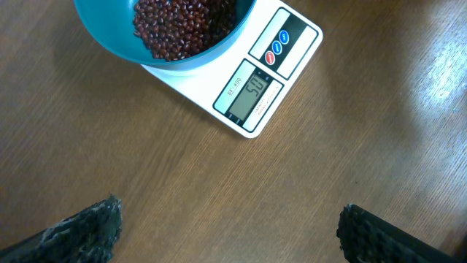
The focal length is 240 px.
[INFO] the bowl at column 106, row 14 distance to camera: 23.1 cm
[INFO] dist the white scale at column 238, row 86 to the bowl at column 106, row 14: 15.1 cm
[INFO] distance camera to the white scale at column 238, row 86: 27.1 cm
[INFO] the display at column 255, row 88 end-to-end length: 5.3 cm
